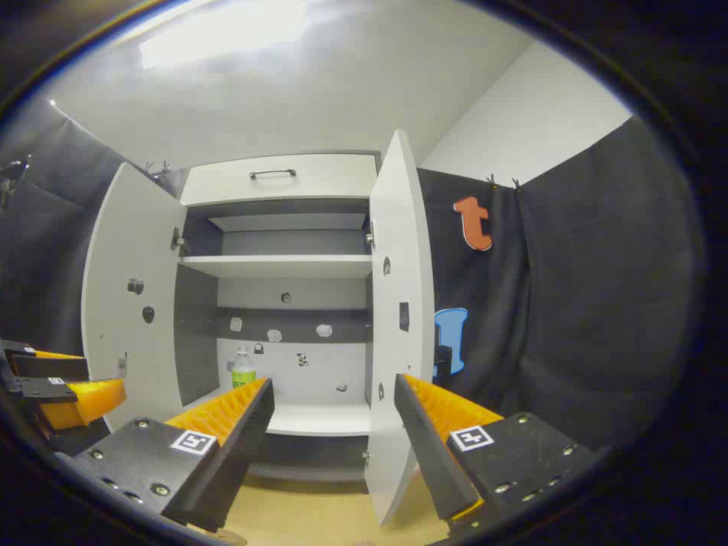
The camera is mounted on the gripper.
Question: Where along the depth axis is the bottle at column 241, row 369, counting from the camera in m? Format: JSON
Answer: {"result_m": 0.521}

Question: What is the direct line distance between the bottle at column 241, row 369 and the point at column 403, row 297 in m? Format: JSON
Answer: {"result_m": 0.478}

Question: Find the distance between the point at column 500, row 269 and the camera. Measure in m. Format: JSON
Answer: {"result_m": 1.018}

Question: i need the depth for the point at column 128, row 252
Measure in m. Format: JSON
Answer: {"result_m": 0.274}

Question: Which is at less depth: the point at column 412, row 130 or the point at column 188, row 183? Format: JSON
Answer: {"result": "point at column 188, row 183"}

